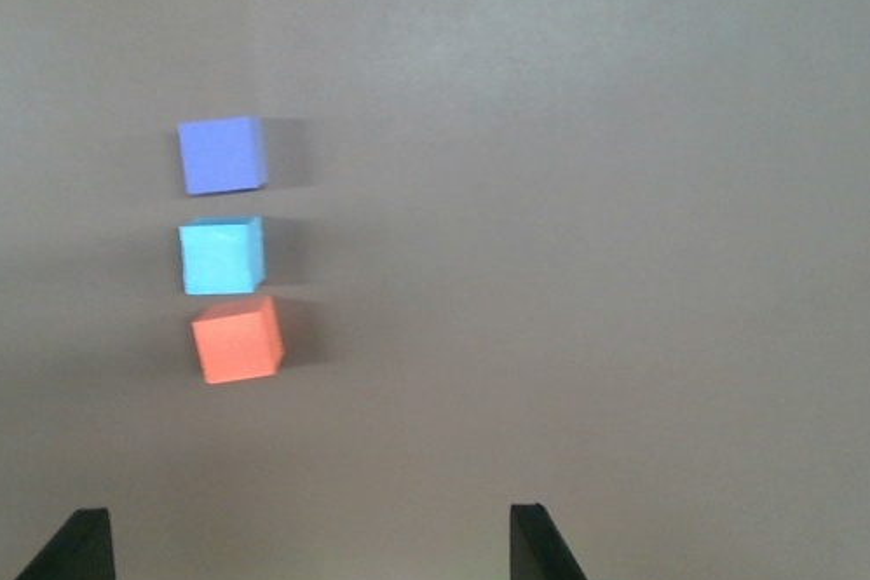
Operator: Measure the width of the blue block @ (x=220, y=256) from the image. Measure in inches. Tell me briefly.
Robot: Roughly 2.9 inches.
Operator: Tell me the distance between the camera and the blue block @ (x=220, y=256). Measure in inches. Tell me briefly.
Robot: 22.9 inches.
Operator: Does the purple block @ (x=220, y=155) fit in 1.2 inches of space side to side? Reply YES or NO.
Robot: NO
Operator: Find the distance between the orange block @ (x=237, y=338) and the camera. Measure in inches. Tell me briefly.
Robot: Somewhere near 23.9 inches.
